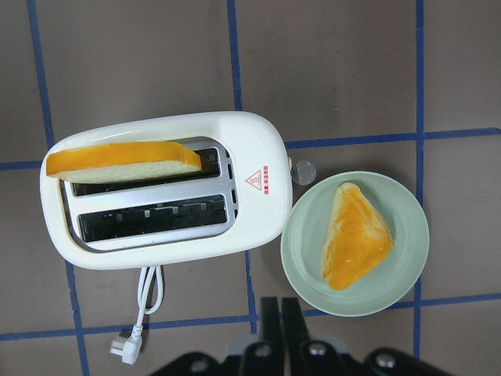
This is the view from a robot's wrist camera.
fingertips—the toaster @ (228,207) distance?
17.5 cm
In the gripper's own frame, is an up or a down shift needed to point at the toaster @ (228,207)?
up
